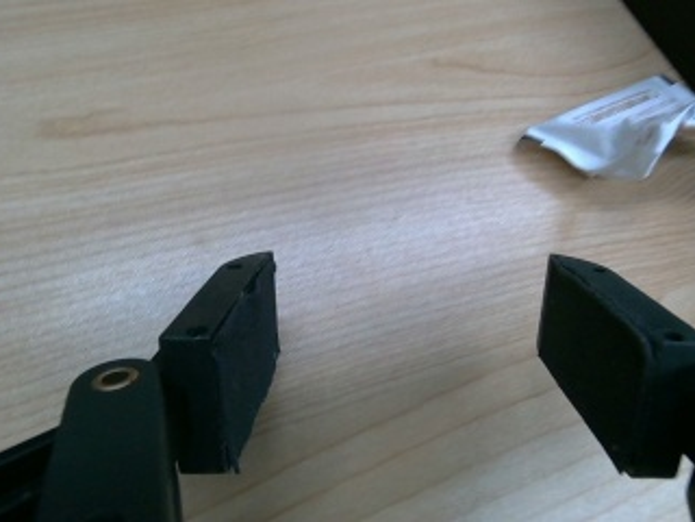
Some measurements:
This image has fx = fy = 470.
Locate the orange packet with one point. Not in this picture
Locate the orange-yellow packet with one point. No orange-yellow packet visible
